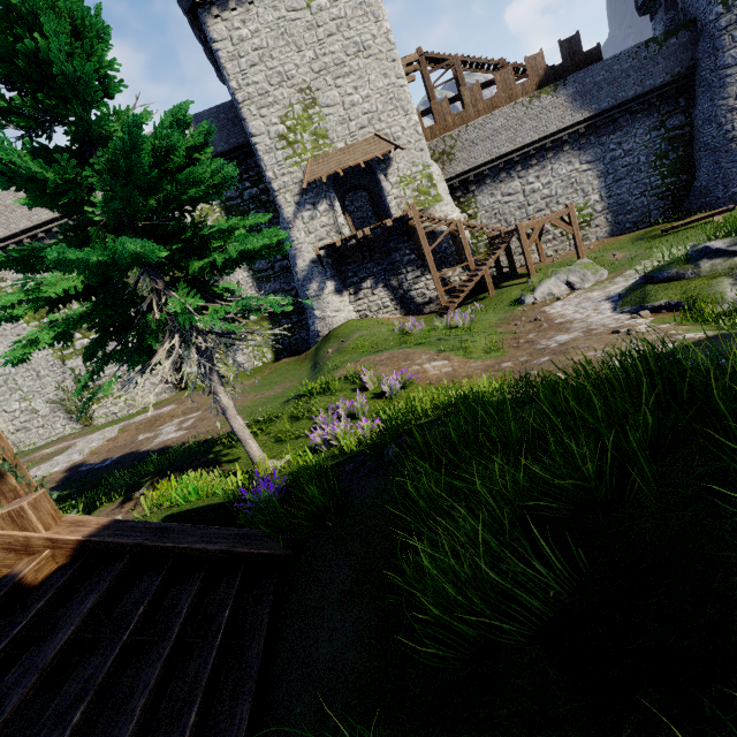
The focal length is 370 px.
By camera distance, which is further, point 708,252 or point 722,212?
point 722,212

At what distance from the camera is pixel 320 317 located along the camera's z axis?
77.2 feet

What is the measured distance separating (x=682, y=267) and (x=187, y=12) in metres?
26.8

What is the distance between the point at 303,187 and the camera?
2133 cm

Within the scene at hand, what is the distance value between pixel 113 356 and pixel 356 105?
69.3 ft

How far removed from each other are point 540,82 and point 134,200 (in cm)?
2695

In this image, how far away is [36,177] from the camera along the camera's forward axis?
5.86m

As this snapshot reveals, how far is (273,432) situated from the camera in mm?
10656

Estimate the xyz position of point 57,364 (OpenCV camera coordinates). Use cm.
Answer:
(-2198, -28, 2600)

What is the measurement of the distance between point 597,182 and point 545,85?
6.82 m

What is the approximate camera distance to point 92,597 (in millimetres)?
3393

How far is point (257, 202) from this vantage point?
982 inches

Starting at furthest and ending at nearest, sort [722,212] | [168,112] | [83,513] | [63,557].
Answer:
[722,212] > [83,513] > [168,112] > [63,557]

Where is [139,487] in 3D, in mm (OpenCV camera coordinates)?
(-6155, 3209, 9922)

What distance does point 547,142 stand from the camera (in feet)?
76.8

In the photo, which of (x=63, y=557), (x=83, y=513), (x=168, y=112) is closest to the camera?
(x=63, y=557)

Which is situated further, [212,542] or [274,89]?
[274,89]

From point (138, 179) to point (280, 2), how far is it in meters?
22.2

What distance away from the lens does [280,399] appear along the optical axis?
57.9ft

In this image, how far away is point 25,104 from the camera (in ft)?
21.4

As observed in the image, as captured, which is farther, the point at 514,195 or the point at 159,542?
the point at 514,195

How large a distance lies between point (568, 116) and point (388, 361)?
21587 mm

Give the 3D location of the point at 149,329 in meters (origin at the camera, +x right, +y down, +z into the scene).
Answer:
(-4.44, -0.78, 7.45)
